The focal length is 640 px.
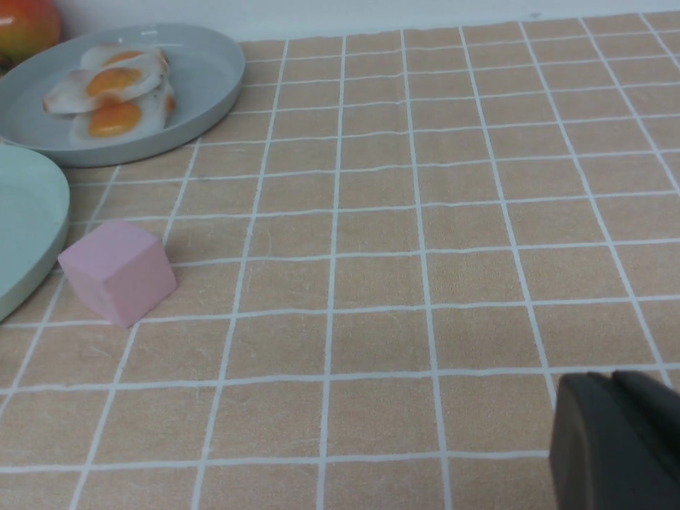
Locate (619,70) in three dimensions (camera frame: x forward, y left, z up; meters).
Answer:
(0.463, -0.200, 0.132)

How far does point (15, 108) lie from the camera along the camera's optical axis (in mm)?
474

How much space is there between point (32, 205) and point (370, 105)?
0.230 m

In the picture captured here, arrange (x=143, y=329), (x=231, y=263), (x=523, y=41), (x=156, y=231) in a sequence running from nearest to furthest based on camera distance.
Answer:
(x=143, y=329)
(x=231, y=263)
(x=156, y=231)
(x=523, y=41)

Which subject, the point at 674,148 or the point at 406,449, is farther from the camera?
the point at 674,148

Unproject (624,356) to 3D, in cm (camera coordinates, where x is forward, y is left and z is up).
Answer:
(27.8, -12.3, -4.4)

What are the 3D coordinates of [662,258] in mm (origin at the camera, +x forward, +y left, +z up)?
(319, -161, -2)

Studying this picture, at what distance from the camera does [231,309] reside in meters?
0.321

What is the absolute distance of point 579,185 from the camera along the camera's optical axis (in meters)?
0.368

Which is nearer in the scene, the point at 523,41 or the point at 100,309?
the point at 100,309

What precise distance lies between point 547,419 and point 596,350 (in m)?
0.044

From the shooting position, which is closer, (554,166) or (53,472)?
(53,472)

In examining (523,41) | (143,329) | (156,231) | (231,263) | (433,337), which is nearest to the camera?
(433,337)

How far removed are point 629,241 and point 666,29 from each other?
0.870ft

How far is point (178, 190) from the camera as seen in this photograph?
401mm

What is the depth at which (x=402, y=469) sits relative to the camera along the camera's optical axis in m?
0.248

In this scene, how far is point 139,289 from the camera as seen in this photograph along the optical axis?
1.028 ft

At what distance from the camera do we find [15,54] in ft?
1.668

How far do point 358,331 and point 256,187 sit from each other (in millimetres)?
136

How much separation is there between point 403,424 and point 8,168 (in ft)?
1.013

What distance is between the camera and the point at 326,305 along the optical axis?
12.46 inches

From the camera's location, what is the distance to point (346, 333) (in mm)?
302

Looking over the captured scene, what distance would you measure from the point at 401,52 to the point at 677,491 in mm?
475
